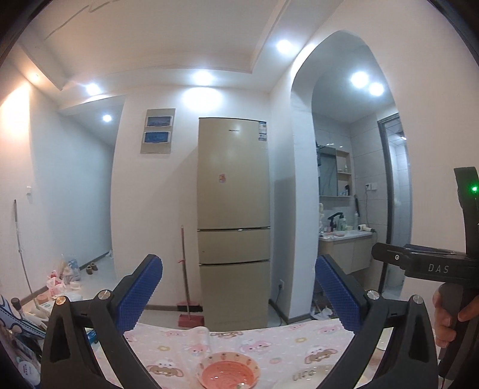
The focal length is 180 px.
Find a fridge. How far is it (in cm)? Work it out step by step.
Location: (233, 166)
Endpoints: (197, 224), (270, 223)
Size in the image = sqrt((270 - 197)^2 + (224 - 223)^2) = 73 px
Actual size ≈ 50.4 cm
Distance from the camera = focal length * actual size / size in the image = 180 * 50.4 / 73 = 124.3 cm
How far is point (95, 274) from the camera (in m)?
2.094
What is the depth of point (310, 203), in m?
1.455
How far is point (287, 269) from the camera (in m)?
1.518
